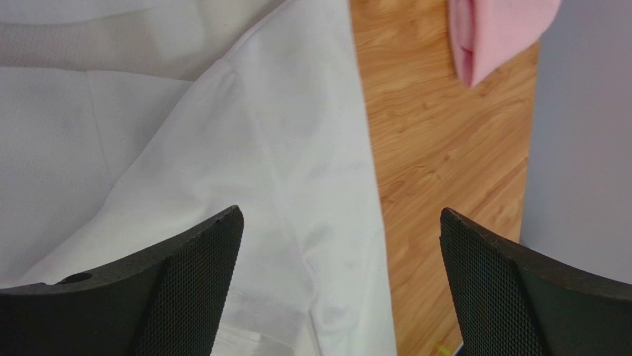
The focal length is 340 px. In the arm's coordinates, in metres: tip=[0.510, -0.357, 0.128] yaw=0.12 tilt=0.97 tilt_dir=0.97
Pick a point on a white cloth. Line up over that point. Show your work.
White cloth: at (258, 145)
Spot straight below the gripper: (241, 177)
Gap right in the image ≈ 0.013 m
Gap up in the image ≈ 0.019 m
Image right, in the arm's axes = (cos(yaw), sin(yaw)) = (cos(0.12), sin(0.12)) = (0.993, 0.120)
Image up, in the arm's axes = (-sin(yaw), cos(yaw)) = (-0.120, 0.993)
Move = gap right * image right + gap up * image up = 0.013 * (0.993, 0.120) + 0.019 * (-0.120, 0.993) = (0.011, 0.020) m
Goal = tip + move = (0.510, -0.357) + (0.011, 0.020) = (0.521, -0.337) m
Length of the move = sqrt(0.011^2 + 0.020^2) = 0.023 m
Lined up to begin with (within 0.02 m)? 0.023 >= 0.02, so no
